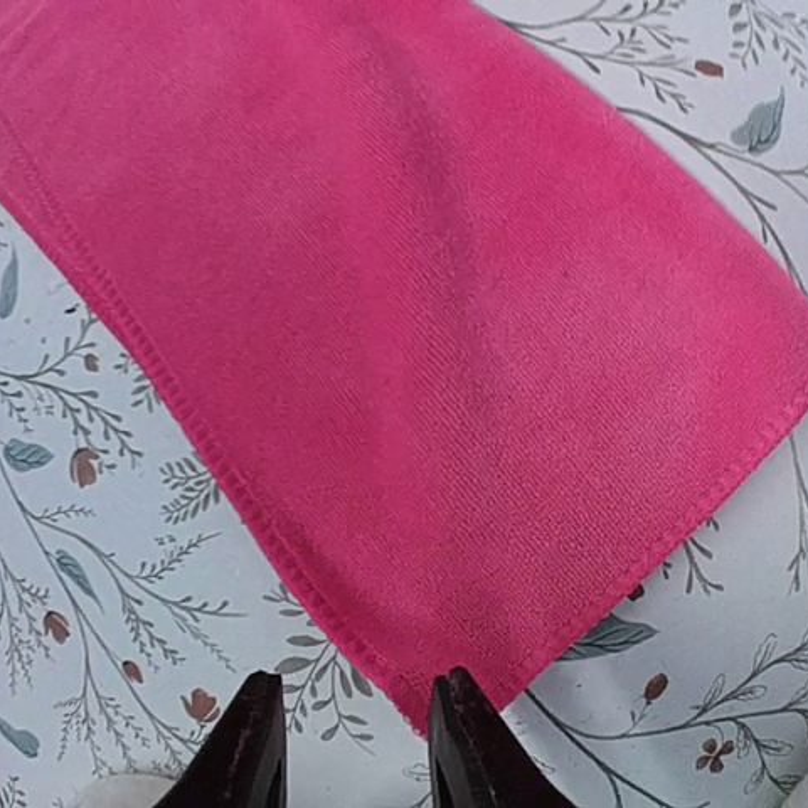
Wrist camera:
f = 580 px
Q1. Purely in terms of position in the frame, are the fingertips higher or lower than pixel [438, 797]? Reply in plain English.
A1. The fingertips are higher in the frame.

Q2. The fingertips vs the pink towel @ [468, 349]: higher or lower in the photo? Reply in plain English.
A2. In the photo, the fingertips appear lower than the pink towel @ [468, 349].

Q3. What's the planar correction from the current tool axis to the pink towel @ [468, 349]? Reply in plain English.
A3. To line the gripper up with the pink towel @ [468, 349] in its own frame, it should move 0.028 m right and 0.040 m up.

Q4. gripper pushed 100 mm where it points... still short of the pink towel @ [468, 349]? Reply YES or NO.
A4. NO

